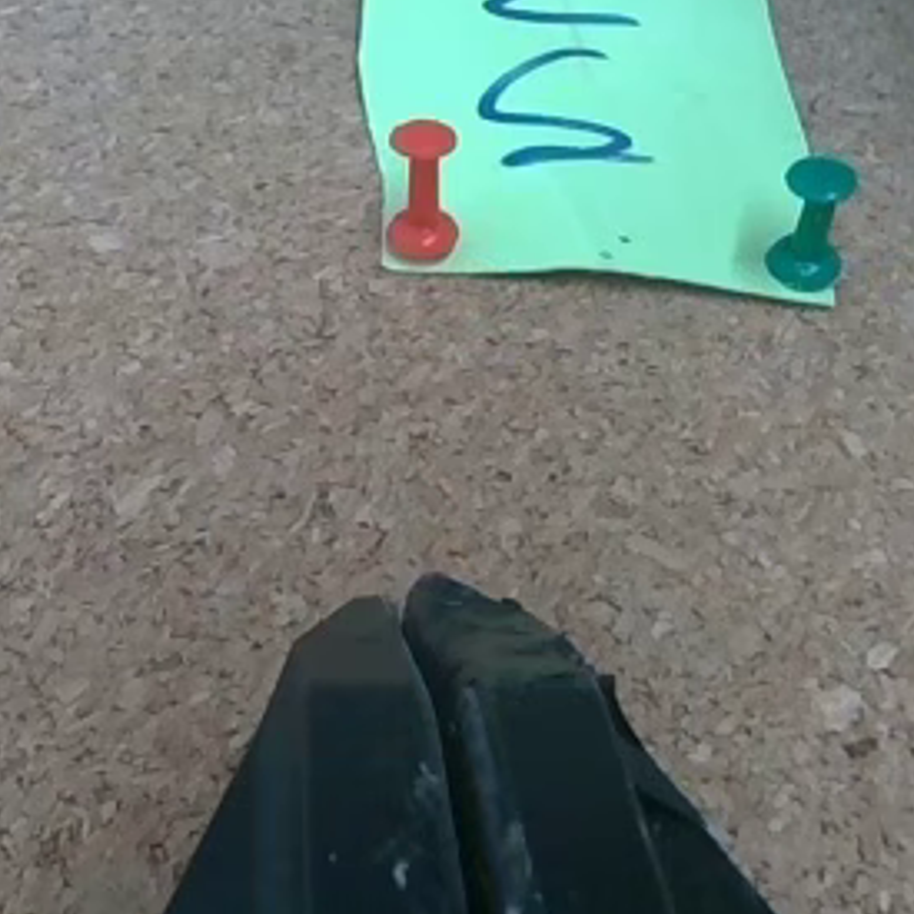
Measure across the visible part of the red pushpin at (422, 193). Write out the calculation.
Physical span ≈ 1.5 cm
Edges: (422, 121), (422, 264)
Apparent span = 264 - 121 = 143 px
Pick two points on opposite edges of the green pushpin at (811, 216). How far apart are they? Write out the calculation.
Physical span ≈ 1.4 cm
Edges: (797, 291), (823, 157)
Apparent span = √((823 - 797)² + (291 - 157)²) = 136 px
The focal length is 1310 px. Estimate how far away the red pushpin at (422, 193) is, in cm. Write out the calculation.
Depth = focal length × physical span / apparent span = 1310 × 1.5 / 143 = 13.7 cm
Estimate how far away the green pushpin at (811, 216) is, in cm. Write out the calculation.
Depth = focal length × physical span / apparent span = 1310 × 1.4 / 136 = 13.5 cm
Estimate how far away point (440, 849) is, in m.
0.07
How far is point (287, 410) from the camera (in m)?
0.12
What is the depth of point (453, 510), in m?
0.12
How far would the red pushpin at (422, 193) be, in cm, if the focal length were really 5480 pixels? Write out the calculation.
Depth = focal length × physical span / apparent span = 5480 × 1.5 / 143 = 57.5 cm
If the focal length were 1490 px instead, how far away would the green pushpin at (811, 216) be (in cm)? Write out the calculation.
Depth = focal length × physical span / apparent span = 1490 × 1.4 / 136 = 15.3 cm
